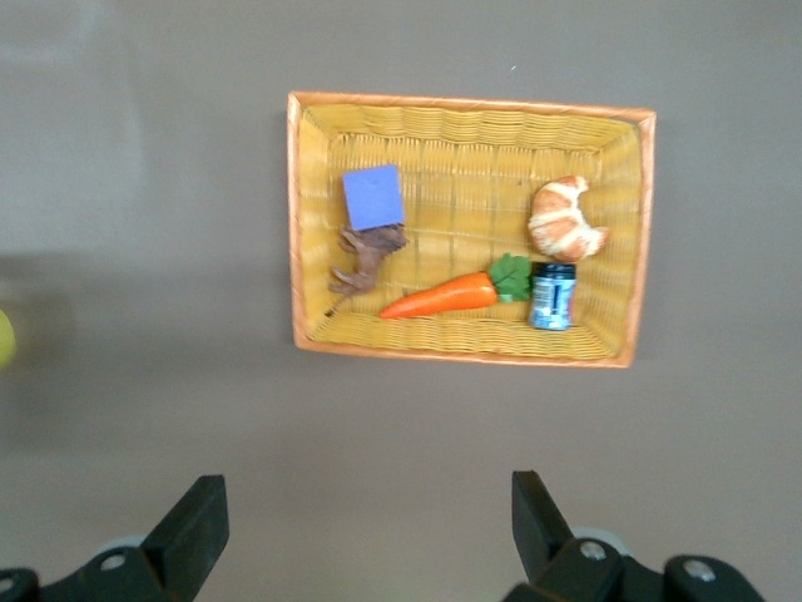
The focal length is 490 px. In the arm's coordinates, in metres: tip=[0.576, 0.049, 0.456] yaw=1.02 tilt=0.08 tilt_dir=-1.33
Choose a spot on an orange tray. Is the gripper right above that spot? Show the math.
Orange tray: pixel (471, 354)
Going straight down, the gripper lands at: (411, 289)
Error right in the picture ≈ 0.071 m
Error up in the picture ≈ -0.068 m
Picture right, in the arm's axes = (cos(yaw), sin(yaw)) = (cos(1.02), sin(1.02)) = (0.523, 0.852)
Picture up, in the arm's axes = (-sin(yaw), cos(yaw)) = (-0.852, 0.523)
Move = error right × picture right + error up × picture up = 0.071 × (0.523, 0.852) + (-0.068) × (-0.852, 0.523) = (0.095, 0.025) m
Target = tip + move = (0.576, 0.049) + (0.095, 0.025) = (0.671, 0.074) m
Distance to move = √(0.095² + 0.025²) = 0.098 m
Lined up (within 0.02 m)? 0.098 ≥ 0.02, so no
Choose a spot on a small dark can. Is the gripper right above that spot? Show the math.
Small dark can: pixel (552, 296)
Going straight down, the gripper lands at: (411, 289)
Error right in the picture ≈ 0.164 m
Error up in the picture ≈ -0.002 m
Picture right, in the arm's axes = (cos(yaw), sin(yaw)) = (cos(1.02), sin(1.02)) = (0.523, 0.852)
Picture up, in the arm's axes = (-sin(yaw), cos(yaw)) = (-0.852, 0.523)
Move = error right × picture right + error up × picture up = 0.164 × (0.523, 0.852) + (-0.002) × (-0.852, 0.523) = (0.087, 0.139) m
Target = tip + move = (0.576, 0.049) + (0.087, 0.139) = (0.663, 0.188) m
Distance to move = √(0.087² + 0.139²) = 0.164 m
Lined up (within 0.02 m)? 0.164 ≥ 0.02, so no
